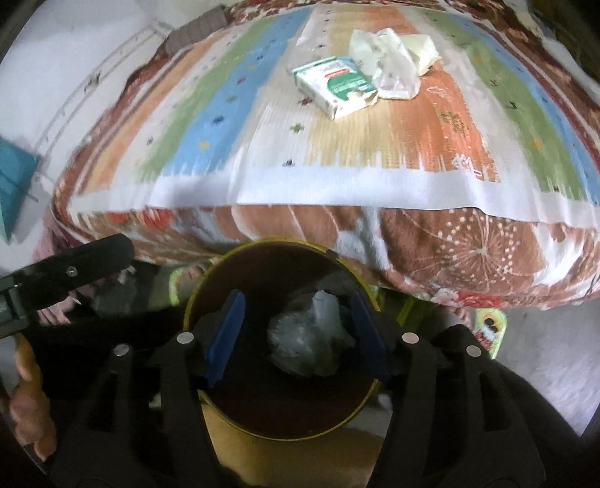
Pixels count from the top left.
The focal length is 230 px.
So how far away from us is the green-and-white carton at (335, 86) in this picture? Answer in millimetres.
Around 233 millimetres.
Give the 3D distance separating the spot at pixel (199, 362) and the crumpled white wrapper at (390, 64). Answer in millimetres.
Around 338 millimetres.
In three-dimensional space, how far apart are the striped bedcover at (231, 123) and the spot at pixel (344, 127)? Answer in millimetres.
Around 170 millimetres.
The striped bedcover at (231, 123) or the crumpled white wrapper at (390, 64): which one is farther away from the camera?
The striped bedcover.
